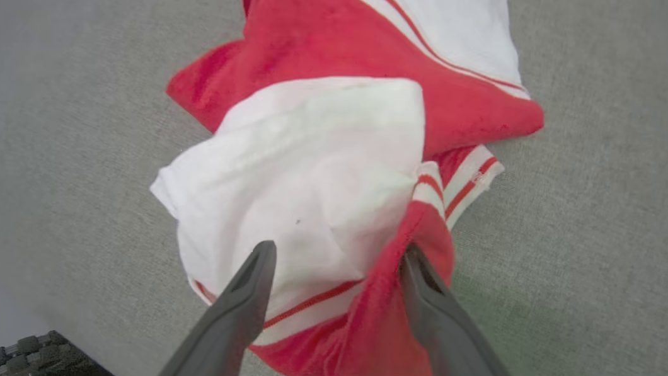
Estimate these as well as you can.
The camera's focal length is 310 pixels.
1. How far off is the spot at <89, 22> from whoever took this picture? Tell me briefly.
It's 22 cm away.
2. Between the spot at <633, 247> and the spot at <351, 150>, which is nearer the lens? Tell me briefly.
Looks like the spot at <351, 150>.
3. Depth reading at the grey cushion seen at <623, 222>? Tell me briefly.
Close to 15 cm.
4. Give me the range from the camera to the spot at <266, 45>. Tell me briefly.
Roughly 13 cm from the viewpoint.
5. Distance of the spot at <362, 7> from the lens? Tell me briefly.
About 13 cm from the camera.
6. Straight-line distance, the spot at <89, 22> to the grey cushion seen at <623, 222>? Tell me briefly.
Somewhere around 35 cm.
